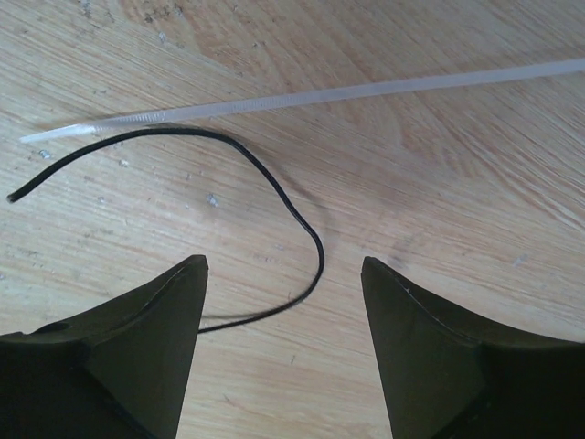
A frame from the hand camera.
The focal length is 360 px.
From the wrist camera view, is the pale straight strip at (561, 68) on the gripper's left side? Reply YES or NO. NO.
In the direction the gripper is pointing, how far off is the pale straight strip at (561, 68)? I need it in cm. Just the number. 6.5
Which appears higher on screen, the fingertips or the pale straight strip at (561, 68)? The pale straight strip at (561, 68).
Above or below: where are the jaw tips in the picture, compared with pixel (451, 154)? Below.
